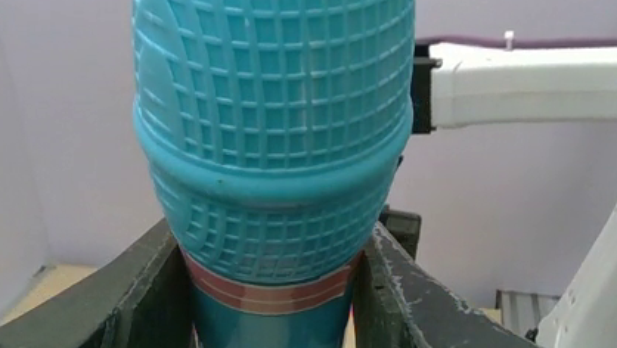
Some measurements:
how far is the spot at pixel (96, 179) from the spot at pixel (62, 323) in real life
0.982 meters
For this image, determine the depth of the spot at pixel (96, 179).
1.012 meters
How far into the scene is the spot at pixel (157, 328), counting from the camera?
0.085 meters
